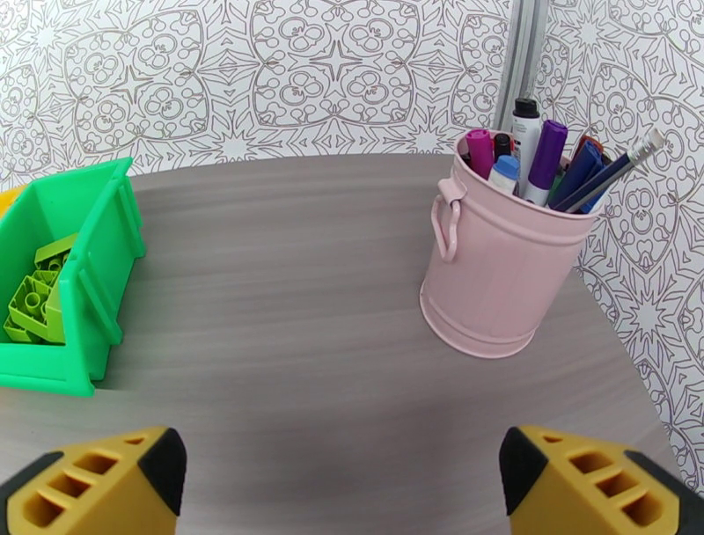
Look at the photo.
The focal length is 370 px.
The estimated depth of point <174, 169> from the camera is 15 in.
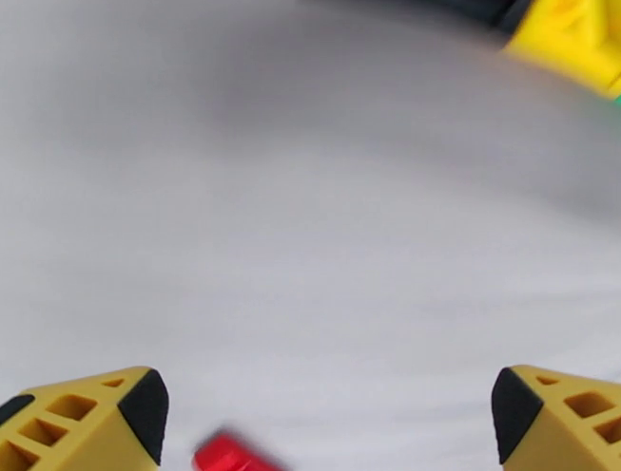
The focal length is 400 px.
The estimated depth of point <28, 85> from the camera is 6 in.
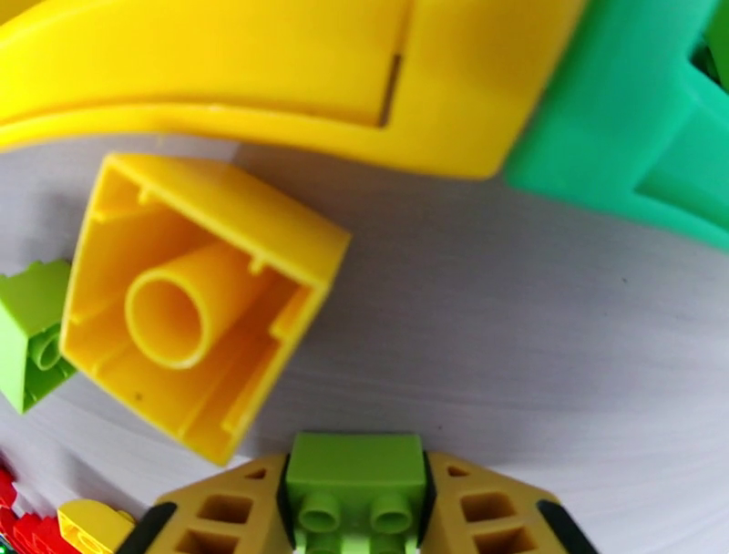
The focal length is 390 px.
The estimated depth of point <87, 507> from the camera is 4 in.
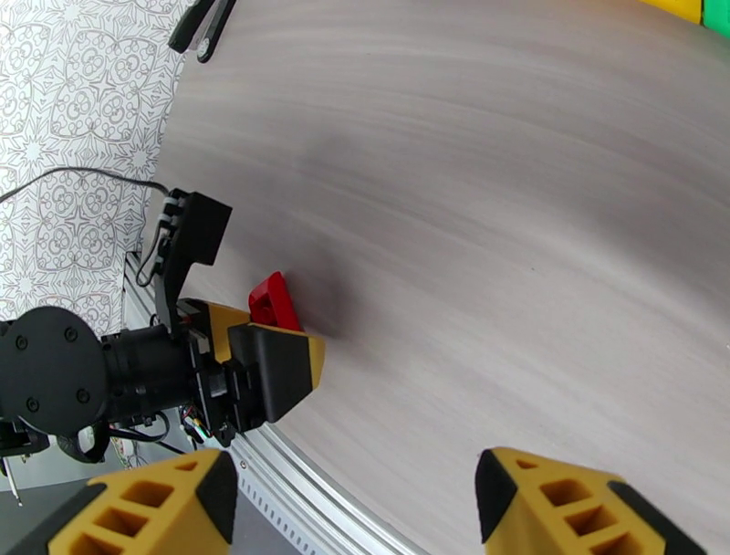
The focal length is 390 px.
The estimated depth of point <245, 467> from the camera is 15 in.
